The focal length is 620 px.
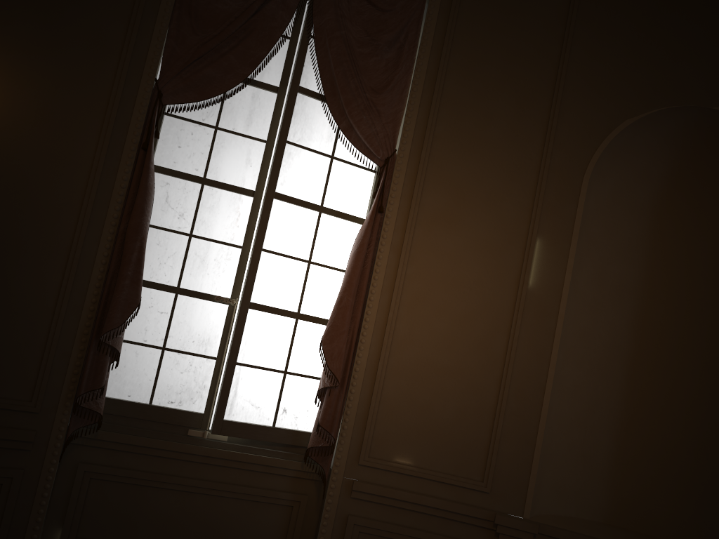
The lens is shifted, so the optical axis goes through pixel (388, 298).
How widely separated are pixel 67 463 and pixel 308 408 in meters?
1.26

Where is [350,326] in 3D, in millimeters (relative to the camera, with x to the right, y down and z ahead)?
(-203, 151, 3304)

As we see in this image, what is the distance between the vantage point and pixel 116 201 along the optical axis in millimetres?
3061

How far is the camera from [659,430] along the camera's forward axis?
11.3 feet

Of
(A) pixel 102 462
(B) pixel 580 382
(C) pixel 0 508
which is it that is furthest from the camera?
(B) pixel 580 382

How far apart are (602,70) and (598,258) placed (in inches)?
40.7

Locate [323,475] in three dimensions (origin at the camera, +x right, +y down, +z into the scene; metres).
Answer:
(-0.35, 0.94, 3.31)

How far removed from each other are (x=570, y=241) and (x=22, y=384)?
9.15 feet

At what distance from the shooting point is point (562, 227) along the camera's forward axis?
3.34m

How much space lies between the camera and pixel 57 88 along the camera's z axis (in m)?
2.93

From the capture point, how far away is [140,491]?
3279mm

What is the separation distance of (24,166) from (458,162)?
2152 millimetres

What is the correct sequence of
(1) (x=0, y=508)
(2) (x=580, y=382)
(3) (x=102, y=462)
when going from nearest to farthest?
(1) (x=0, y=508)
(3) (x=102, y=462)
(2) (x=580, y=382)

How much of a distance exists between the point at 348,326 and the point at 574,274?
1256 mm

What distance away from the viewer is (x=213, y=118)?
347 centimetres

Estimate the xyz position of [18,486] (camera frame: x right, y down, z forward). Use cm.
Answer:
(-169, 86, 285)

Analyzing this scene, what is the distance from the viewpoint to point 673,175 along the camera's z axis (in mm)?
3584

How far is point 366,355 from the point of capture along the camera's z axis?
334 cm

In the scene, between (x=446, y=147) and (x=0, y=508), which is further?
(x=446, y=147)

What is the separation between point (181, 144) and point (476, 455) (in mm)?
2317

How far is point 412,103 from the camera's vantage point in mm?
3476

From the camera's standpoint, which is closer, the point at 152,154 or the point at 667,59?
the point at 152,154
